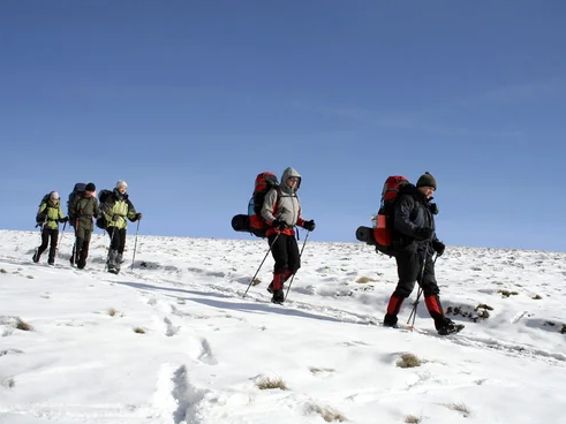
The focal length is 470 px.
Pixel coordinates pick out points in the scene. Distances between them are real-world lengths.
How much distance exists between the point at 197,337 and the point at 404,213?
12.8 feet

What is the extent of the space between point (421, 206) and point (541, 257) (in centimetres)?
2189

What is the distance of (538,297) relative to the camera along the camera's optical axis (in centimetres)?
1061

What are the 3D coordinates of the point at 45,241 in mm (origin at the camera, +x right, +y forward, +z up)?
(-7807, 15414, -972)

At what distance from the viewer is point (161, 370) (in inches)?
160

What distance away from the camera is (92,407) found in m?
3.22

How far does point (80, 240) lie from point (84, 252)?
0.41m

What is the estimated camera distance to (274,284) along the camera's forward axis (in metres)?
9.81

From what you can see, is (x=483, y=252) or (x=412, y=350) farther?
(x=483, y=252)

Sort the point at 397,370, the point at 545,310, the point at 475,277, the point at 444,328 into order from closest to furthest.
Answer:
the point at 397,370 < the point at 444,328 < the point at 545,310 < the point at 475,277

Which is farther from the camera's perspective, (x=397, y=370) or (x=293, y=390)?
(x=397, y=370)

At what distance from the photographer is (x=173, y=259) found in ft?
57.9

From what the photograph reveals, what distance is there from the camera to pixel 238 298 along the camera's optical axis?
1000 cm

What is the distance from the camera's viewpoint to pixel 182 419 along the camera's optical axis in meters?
3.13

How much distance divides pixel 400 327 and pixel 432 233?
1714 millimetres

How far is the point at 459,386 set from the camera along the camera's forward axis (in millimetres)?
4344

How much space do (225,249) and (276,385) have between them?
20.8 metres

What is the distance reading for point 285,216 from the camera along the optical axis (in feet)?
32.6

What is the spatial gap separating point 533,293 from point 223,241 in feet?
84.6

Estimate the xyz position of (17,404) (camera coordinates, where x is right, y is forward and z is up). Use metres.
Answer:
(-1.80, 3.17, -1.31)

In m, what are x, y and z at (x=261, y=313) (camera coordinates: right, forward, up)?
(-0.37, 7.84, -1.72)

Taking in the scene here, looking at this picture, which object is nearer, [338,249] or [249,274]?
[249,274]

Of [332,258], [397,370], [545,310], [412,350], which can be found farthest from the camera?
[332,258]
